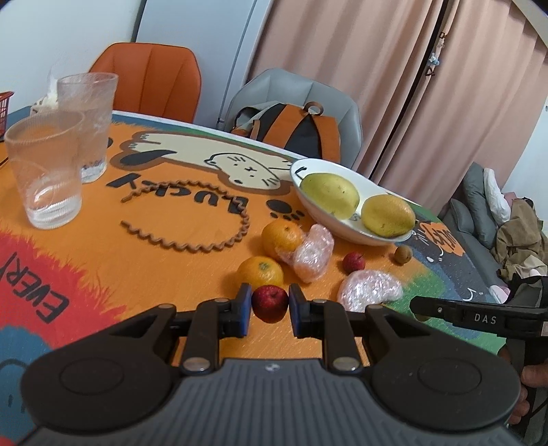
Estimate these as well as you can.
From this vantage point, how far off is the spot at <391, 351>?
6.1 centimeters
How much distance separates the camera from the small red fruit near <270, 302>?
12.4 centimeters
quick q: the orange near <260, 273> farther from cam than the spot at <461, 84>? True or false?
false
What's the range from the camera to the spot at <62, 138>?
14.5 centimeters
Work out how far the spot at <398, 25> is from the camera's viewpoint.
104.1 centimeters
Is the spot at <470, 316> more in the foreground than the spot at <334, 169>? True or false?
true
